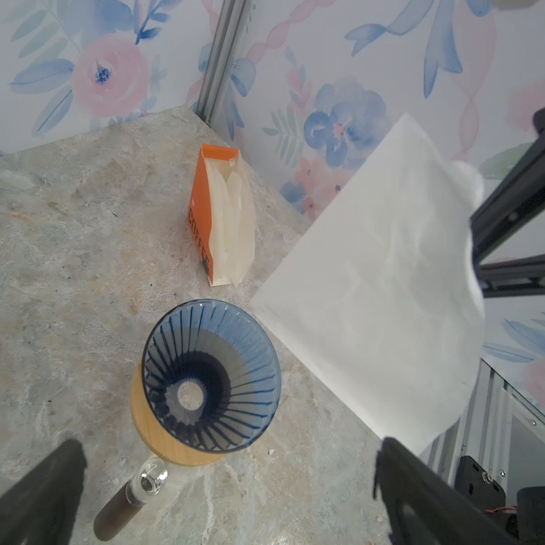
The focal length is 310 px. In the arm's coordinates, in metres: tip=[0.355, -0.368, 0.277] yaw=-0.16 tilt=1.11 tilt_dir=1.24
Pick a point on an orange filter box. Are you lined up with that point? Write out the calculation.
Orange filter box: pixel (221, 216)
Where the gripper would land if lowered straight down: (141, 494)
Error right in the image ≈ 0.047 m
Error up in the image ≈ 0.278 m
Image right, in the arm's axes = (cos(yaw), sin(yaw)) = (cos(-0.16), sin(-0.16)) = (0.987, -0.159)
Image up, in the arm's axes = (-sin(yaw), cos(yaw)) = (0.159, 0.987)
Move = error right * image right + error up * image up = 0.047 * (0.987, -0.159) + 0.278 * (0.159, 0.987) = (0.091, 0.267) m
Goal = tip + move = (0.355, -0.368) + (0.091, 0.267) = (0.446, -0.101) m
Distance to move = sqrt(0.091^2 + 0.267^2) = 0.282 m
Lined up (within 0.02 m)? 0.282 >= 0.02, so no
